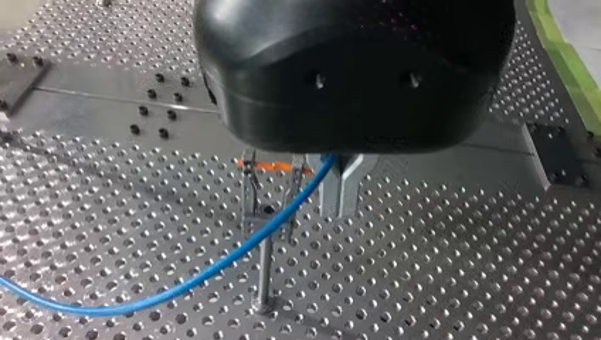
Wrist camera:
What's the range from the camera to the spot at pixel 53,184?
40.6 cm
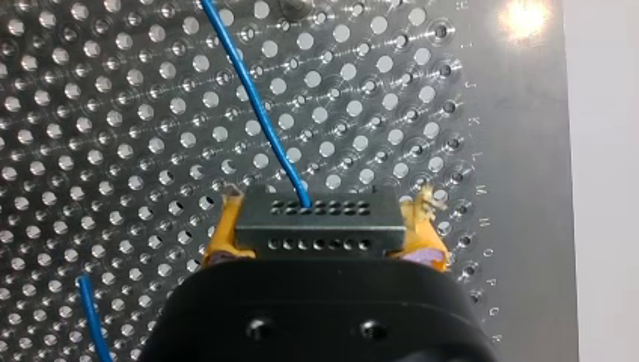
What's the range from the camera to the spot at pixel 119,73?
26.0 cm
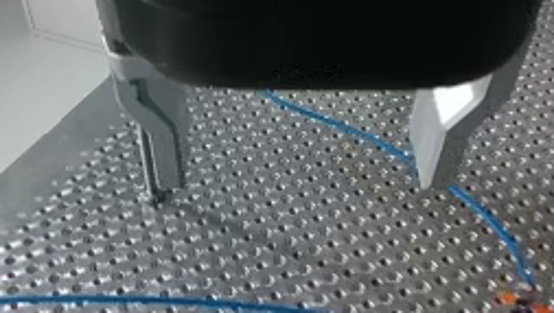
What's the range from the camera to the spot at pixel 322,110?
61.5 cm
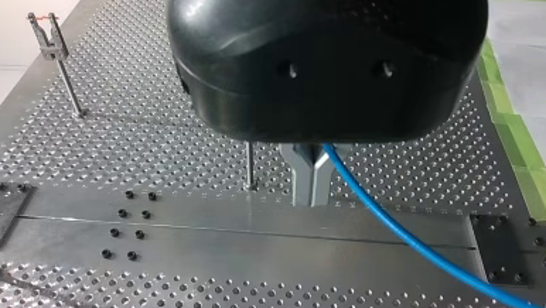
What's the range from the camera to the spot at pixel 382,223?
55.2 cm
